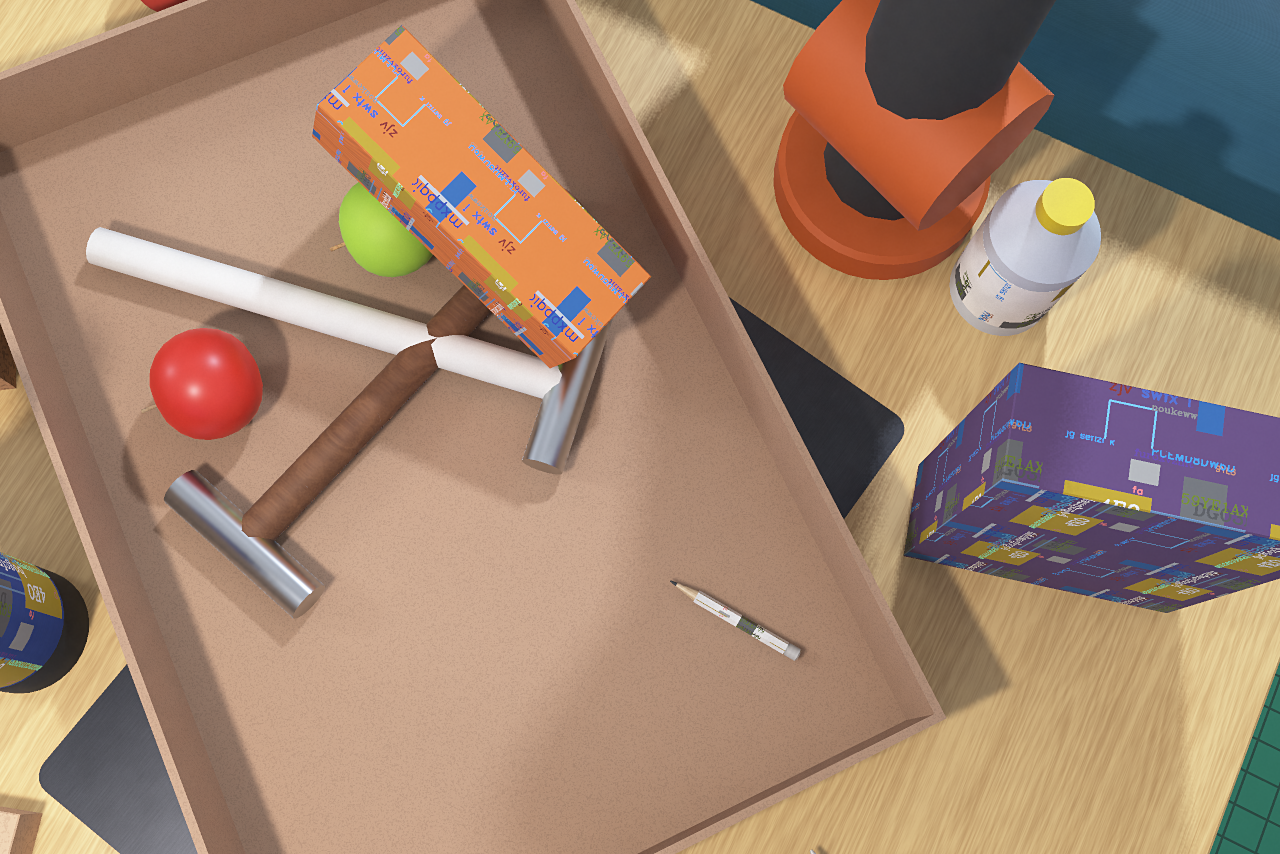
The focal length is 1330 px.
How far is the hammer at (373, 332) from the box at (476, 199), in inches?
5.2 in
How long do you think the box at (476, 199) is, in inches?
7.9 in
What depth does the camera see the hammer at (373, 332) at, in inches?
33.2 in
